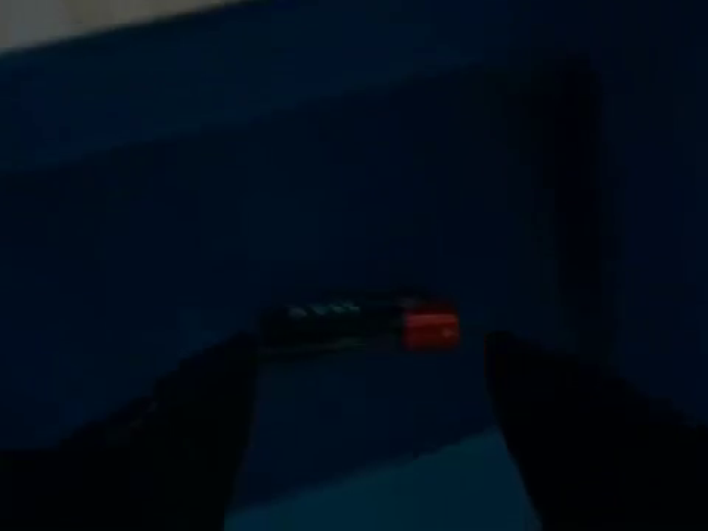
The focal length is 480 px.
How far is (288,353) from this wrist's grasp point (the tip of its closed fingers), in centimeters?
3.2

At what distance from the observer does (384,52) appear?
12.1 centimetres

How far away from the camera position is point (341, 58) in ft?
0.389

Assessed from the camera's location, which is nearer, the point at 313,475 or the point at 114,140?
the point at 114,140

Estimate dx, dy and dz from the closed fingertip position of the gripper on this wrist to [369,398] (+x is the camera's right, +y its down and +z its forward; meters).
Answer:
(0.001, 0.022, 0.037)

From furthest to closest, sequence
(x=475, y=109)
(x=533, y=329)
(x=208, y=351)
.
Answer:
(x=533, y=329) → (x=475, y=109) → (x=208, y=351)

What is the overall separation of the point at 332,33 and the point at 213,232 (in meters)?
0.058

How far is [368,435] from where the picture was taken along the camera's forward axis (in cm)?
15.0

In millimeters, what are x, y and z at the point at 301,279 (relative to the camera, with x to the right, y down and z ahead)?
(-15, 4, 131)

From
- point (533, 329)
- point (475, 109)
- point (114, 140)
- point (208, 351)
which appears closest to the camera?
point (208, 351)

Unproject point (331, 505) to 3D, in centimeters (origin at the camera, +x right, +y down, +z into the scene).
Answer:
(-0.8, 7.7, 15.3)

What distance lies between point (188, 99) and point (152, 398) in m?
0.074

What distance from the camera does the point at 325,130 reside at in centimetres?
12.2

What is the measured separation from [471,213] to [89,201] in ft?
0.331

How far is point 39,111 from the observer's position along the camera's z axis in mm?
105

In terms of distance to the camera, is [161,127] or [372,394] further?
[372,394]

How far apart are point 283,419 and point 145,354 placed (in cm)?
4.5

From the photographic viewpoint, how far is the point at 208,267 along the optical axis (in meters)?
0.124

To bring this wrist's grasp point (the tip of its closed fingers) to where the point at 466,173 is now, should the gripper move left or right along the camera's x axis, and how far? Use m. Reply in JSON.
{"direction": "right", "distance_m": 0.028}

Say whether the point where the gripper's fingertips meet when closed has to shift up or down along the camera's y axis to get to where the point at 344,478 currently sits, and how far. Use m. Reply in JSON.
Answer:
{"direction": "down", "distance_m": 0.049}

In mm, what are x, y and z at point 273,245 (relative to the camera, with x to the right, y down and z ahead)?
(-22, -5, 127)

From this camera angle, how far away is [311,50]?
0.117 m

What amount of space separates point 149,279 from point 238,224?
0.027m

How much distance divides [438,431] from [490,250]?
0.198 feet

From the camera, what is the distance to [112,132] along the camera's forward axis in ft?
0.361

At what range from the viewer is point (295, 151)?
0.400ft

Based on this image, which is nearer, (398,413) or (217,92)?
(217,92)
